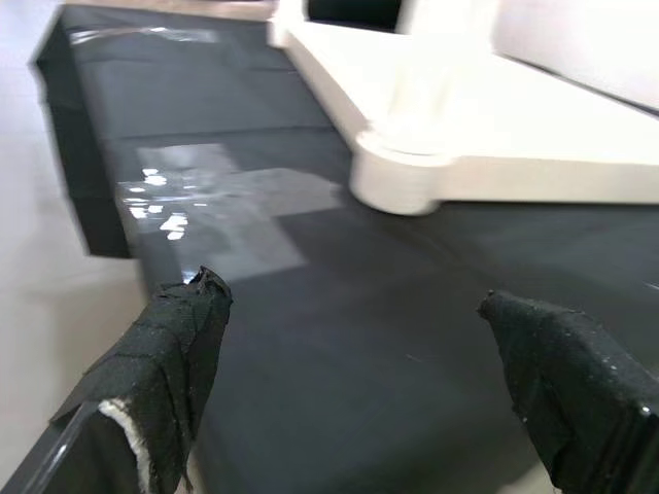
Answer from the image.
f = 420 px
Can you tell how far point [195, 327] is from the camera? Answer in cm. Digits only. 8.0
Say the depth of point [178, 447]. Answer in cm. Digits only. 7.5
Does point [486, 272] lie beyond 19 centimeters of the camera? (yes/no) yes
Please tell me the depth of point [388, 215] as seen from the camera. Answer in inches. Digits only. 11.5
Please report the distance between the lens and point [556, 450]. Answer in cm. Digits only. 7.5
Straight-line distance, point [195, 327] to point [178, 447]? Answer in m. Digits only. 0.021
